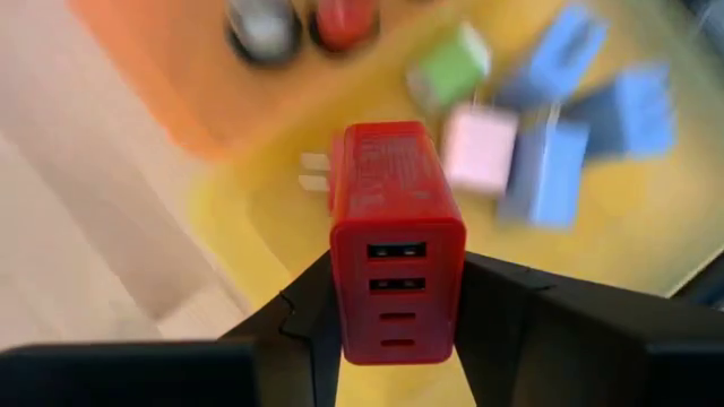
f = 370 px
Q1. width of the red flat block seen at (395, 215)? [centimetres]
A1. 2.7cm wide.

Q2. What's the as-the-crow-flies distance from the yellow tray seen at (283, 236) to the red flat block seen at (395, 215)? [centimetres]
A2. It comes to 16.8cm.

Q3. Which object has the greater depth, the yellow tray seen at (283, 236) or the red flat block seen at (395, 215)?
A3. The yellow tray is more distant.

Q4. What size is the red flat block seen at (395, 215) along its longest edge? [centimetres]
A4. around 7.0cm

